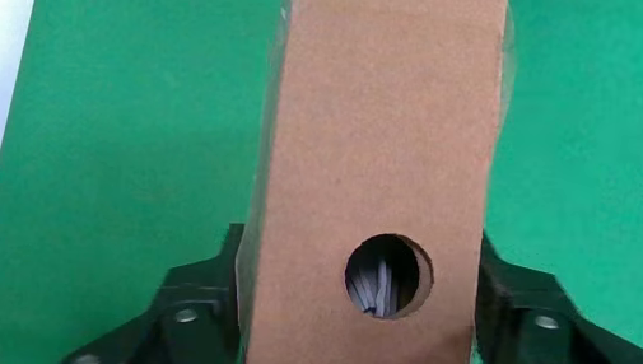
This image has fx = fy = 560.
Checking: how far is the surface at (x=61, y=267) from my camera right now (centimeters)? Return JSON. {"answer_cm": 37.2}
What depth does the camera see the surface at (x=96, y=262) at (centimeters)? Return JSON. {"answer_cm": 37.3}
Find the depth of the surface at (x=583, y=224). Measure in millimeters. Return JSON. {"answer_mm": 375}
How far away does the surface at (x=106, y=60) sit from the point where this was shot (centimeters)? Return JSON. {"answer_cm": 39.7}
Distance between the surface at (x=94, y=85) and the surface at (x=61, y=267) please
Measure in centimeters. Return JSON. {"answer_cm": 12.8}
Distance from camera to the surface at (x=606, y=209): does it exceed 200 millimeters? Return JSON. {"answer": true}
